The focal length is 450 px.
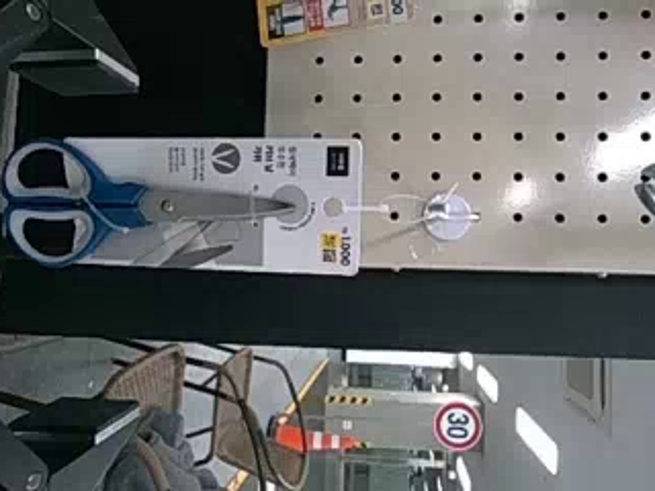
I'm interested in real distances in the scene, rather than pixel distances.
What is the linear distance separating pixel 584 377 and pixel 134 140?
2810 mm

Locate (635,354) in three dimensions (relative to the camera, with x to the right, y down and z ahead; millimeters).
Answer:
(220, 78, 305)

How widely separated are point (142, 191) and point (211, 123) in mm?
118

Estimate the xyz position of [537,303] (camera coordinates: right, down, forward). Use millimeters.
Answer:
(151, 42, 313)

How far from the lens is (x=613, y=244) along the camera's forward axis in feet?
0.944

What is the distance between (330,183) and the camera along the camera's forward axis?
0.747ft

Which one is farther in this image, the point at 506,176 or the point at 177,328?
the point at 177,328

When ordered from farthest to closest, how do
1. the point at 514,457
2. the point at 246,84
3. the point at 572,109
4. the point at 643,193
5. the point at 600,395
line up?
the point at 514,457 → the point at 600,395 → the point at 246,84 → the point at 572,109 → the point at 643,193

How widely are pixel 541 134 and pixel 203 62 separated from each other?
0.252m

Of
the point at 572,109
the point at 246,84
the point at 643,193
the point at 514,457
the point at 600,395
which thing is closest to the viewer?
the point at 643,193

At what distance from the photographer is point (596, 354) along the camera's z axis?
12.18 inches

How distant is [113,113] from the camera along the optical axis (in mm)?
350

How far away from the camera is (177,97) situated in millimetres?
343

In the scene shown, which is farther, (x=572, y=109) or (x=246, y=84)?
(x=246, y=84)

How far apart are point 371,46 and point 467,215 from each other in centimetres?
13.9

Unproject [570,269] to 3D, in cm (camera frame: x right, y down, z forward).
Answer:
(16.4, 1.6, 29.1)

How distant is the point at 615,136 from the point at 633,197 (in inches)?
1.71

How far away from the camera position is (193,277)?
349mm

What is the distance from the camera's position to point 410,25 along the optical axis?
310 mm

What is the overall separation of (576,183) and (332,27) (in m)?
0.189

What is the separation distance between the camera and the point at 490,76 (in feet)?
0.990

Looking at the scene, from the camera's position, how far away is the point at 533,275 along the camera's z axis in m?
0.312

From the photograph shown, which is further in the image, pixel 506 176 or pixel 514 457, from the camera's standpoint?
pixel 514 457
